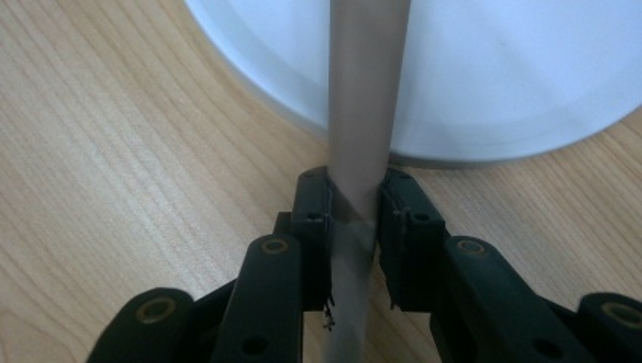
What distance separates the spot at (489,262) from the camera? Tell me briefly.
Relative to the camera, the spot at (489,262) sits at a depth of 0.066 meters.
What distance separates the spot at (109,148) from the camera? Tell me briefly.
Relative to the camera, the spot at (109,148) sits at a depth of 0.112 meters.
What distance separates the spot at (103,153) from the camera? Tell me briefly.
Relative to the camera, the spot at (103,153) sits at a depth of 0.112 meters.
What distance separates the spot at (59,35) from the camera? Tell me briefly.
Relative to the camera, the spot at (59,35) sits at a depth of 0.115 meters.
